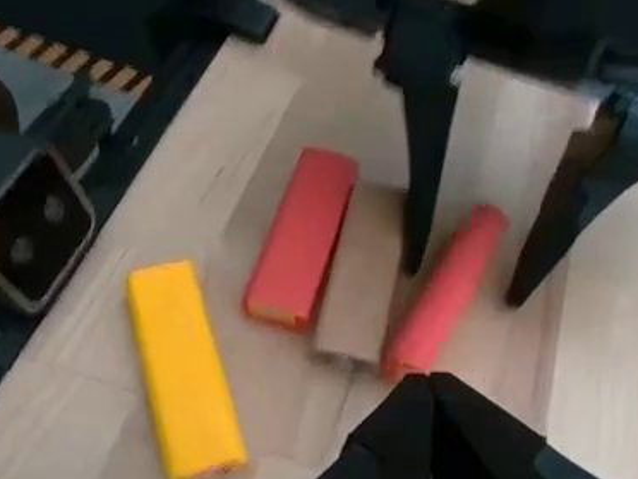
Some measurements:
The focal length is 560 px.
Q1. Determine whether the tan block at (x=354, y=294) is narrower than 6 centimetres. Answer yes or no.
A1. yes

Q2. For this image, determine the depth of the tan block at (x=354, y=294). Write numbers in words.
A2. twenty centimetres

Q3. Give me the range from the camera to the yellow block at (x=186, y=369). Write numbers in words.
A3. eighteen centimetres

